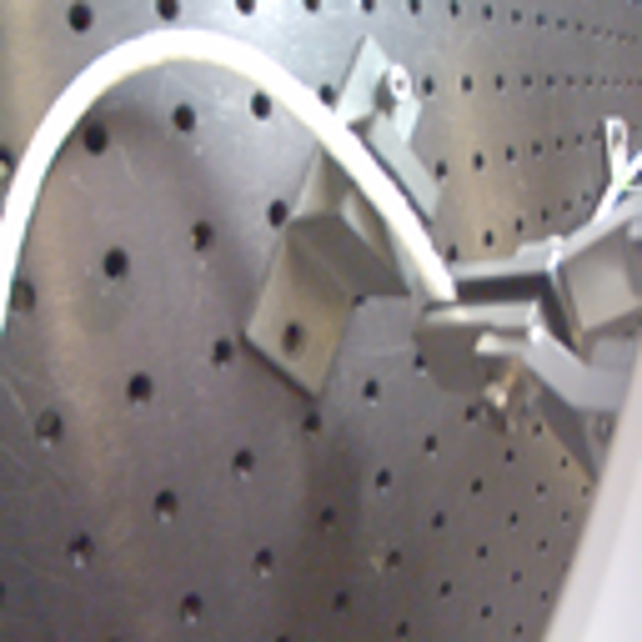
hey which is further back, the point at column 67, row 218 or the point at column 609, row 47 The point at column 609, row 47
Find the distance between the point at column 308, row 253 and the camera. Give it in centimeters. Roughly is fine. ~15 centimetres
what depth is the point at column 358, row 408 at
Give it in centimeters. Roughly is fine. ~17 centimetres
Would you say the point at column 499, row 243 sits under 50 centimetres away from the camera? Yes
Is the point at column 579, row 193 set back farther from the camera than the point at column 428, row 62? Yes
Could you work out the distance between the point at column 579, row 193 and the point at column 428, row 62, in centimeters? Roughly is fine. ~13 centimetres
